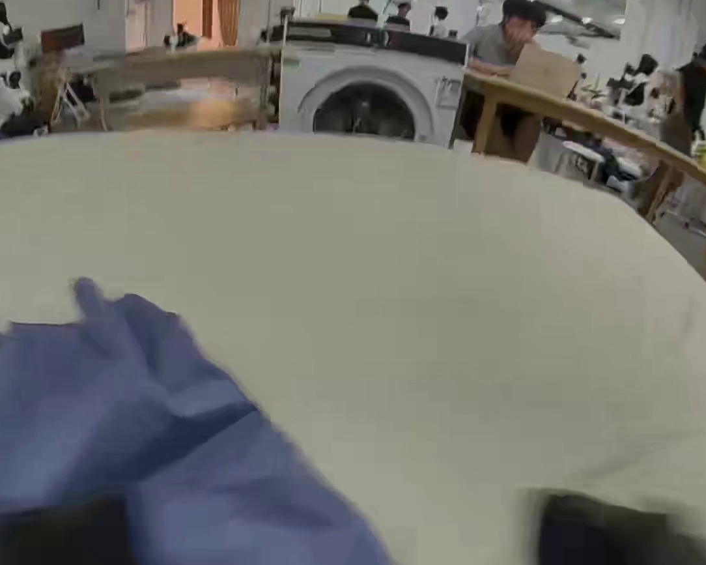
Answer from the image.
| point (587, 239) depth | 50.5 centimeters |
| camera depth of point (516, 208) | 54.5 centimeters |
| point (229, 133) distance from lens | 71.1 centimeters |
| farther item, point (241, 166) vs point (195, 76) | point (195, 76) |
